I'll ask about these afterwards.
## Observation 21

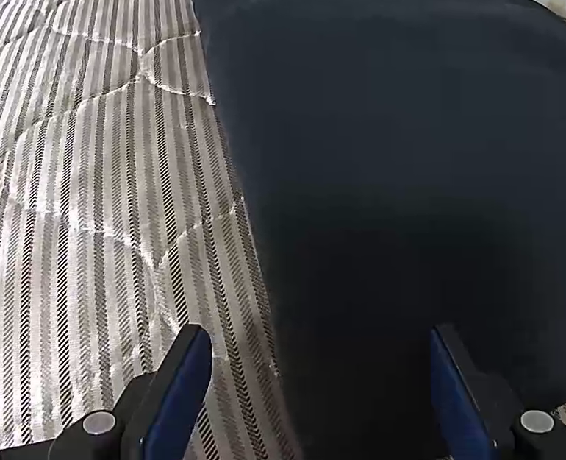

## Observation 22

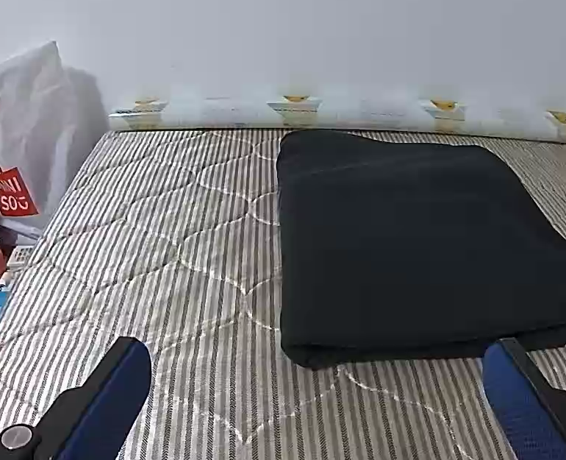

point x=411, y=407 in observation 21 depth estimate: 12 centimeters.
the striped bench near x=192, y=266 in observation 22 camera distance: 47 centimeters.
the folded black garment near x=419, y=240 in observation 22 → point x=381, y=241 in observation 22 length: 4 centimeters.
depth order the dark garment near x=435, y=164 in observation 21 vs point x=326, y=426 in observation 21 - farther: The dark garment near x=435, y=164 in observation 21.
